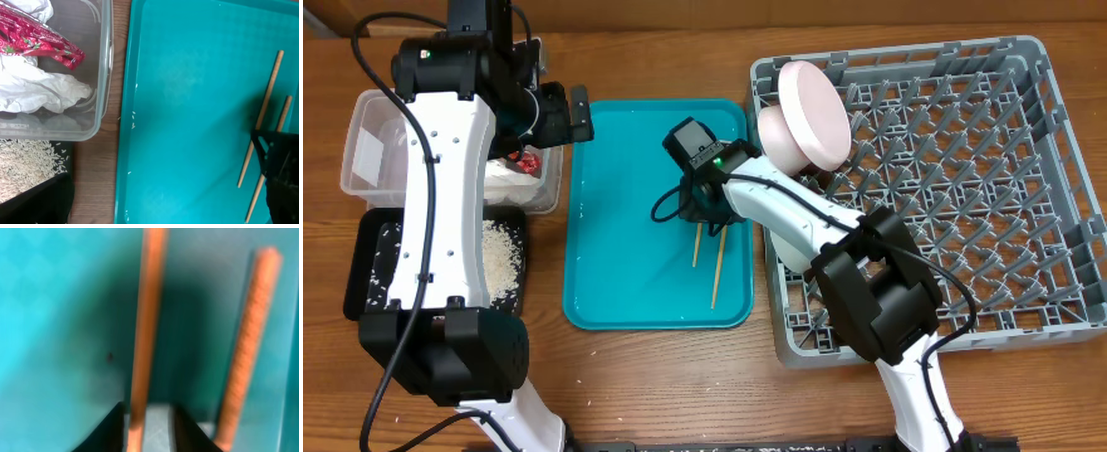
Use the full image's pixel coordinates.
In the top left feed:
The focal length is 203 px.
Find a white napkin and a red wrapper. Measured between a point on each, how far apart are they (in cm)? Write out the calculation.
White napkin: at (27, 87), depth ≈ 24.3 cm
Red wrapper: at (27, 40), depth ≈ 21.7 cm
Gap in the image plane ≈ 5.1 cm
Depth gap = 24.3 - 21.7 = 2.6 cm
Straight-line distance = √(gap in the image plane² + depth gap²) = √(5.1² + 2.6²) = 5.7 cm
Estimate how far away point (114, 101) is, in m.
0.30
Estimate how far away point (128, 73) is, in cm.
28.9
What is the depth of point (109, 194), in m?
0.32
